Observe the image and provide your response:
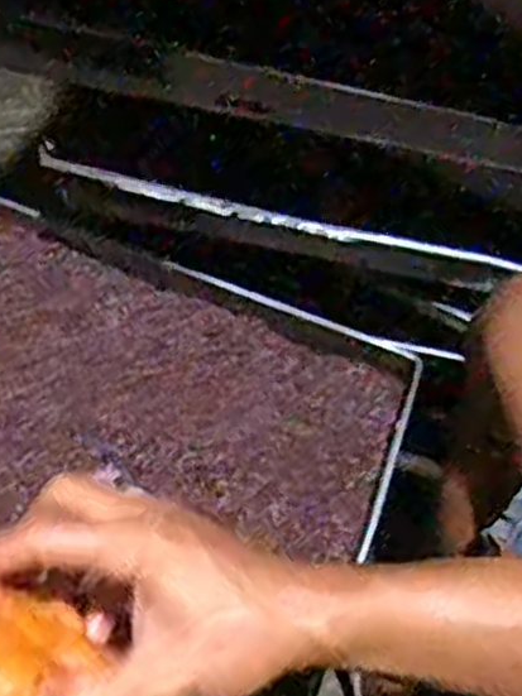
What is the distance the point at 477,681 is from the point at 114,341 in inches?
16.71

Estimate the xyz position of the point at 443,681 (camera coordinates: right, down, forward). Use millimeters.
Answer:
(78, 142, 411)

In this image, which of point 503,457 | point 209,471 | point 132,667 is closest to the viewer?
point 132,667

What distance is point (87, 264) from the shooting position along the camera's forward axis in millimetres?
763

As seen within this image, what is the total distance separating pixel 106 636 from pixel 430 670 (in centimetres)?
15.7

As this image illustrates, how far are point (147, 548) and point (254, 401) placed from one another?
337 millimetres

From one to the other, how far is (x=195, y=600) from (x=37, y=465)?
0.346 meters

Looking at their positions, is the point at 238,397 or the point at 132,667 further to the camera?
the point at 238,397

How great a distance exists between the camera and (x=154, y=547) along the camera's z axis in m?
0.402

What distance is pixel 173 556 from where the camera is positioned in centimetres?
40.1

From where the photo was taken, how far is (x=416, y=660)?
1.351 ft

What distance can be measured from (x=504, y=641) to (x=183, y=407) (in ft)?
1.207

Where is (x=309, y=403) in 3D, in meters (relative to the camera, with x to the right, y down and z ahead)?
(0.038, 0.043, 0.731)

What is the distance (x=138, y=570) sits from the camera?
39.9cm

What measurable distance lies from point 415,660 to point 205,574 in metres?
0.098

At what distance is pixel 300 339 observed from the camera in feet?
2.438

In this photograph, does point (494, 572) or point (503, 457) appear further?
point (503, 457)

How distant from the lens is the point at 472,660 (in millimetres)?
411

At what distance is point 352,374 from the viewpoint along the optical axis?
730mm

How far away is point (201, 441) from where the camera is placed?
71.7 cm

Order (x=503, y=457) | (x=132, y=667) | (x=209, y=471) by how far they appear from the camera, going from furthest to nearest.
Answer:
(x=209, y=471) > (x=503, y=457) > (x=132, y=667)

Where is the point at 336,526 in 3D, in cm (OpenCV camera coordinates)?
(5.4, 12.6, 67.3)

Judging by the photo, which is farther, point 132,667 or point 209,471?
point 209,471
